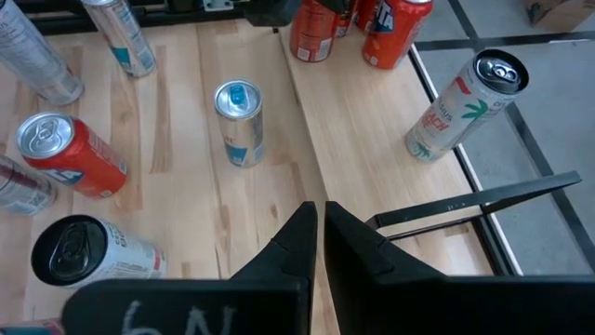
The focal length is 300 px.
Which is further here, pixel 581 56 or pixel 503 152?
pixel 581 56

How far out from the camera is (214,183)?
423 millimetres

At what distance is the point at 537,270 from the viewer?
1.26 metres

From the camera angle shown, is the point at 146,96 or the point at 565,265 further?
the point at 565,265

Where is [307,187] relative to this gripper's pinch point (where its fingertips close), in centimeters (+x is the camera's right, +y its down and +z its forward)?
(0.6, 1.4, 32.3)

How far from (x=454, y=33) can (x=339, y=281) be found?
2098 mm

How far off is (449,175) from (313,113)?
20.4cm

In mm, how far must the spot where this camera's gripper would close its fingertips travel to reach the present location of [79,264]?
221

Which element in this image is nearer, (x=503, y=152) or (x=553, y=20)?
(x=503, y=152)

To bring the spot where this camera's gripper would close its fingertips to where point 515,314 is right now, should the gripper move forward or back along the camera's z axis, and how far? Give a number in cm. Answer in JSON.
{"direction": "back", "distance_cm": 7.2}

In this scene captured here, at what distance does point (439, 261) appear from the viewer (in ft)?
1.33

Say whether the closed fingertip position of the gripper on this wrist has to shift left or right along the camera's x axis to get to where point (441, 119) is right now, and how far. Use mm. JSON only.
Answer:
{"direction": "right", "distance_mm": 153}

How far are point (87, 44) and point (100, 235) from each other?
0.41 metres

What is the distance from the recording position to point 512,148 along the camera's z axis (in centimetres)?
149.7

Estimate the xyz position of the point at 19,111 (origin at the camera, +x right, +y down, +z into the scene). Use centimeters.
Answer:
(-40.5, -7.8, 43.7)

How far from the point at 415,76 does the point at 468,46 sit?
1.61m

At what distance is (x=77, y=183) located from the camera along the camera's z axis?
34.2cm

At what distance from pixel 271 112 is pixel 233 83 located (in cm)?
14.7

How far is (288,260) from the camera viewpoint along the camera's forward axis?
6.4 cm

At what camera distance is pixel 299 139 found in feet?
1.52

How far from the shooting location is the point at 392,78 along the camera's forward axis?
466 mm

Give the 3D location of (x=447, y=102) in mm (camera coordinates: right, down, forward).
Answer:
(163, -66, 322)

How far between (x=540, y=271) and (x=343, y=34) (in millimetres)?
1402

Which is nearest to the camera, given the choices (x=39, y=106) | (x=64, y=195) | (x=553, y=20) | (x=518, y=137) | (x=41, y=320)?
(x=41, y=320)

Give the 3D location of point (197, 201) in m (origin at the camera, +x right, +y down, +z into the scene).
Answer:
(-0.133, 0.050, 0.410)

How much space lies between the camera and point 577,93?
1682mm

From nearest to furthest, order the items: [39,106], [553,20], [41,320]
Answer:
[41,320]
[39,106]
[553,20]
